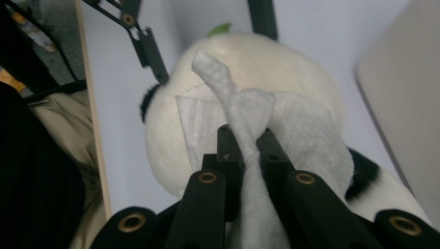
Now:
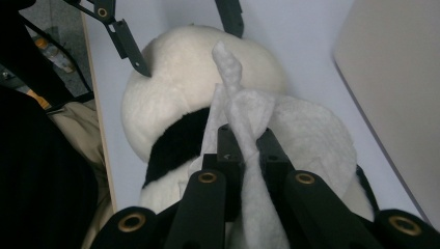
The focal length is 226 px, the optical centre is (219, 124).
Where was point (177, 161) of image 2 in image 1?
hidden
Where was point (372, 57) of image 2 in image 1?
[405, 81]
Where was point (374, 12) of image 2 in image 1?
[418, 34]
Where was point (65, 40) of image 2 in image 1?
[48, 16]
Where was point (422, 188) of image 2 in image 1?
out of view
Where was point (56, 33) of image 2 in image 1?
[37, 7]
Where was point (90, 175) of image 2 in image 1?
[77, 178]
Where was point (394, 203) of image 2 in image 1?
hidden
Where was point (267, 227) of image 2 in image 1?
moved
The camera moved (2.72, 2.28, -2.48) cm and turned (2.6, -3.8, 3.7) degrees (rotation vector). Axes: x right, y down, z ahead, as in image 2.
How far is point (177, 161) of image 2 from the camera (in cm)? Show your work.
Same point in image 1: hidden, so can't triangulate
Estimated depth ≈ 11.5 cm
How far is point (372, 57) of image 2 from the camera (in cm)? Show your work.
Same point in image 1: (405, 81)
Lens distortion: small
Without the rotation = (405, 81) rotated by (-2.6, 3.8, -3.7) degrees = (427, 76)
Disparity in x = 427 - 372 = 55 px
Pixels from centre = 427 - 219 = 208 px
Depth = (focal length · move right - pixels from centre · move ahead) / disparity = (226 · 2.72 - 208 · (-2.48)) / 55 = (614.72 - (-515.84)) / 55 = 1130.56 / 55 = 20.6 cm
